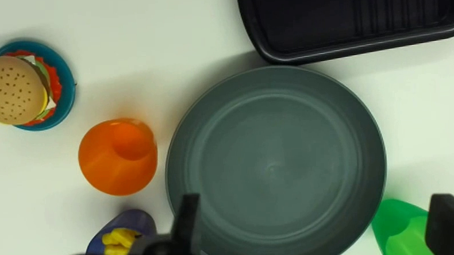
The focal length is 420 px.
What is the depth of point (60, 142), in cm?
49.1
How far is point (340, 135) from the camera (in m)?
0.490
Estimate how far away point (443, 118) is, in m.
0.495
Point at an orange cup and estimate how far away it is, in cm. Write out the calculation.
Position in the image: (117, 151)
Endpoints: (79, 157), (157, 157)
Apparent span = 157 − 79 = 78 px
Actual span ≈ 8.4 cm
Depth = focal length × actual span / apparent span = 420 × 8.4 / 78 = 45.2 cm
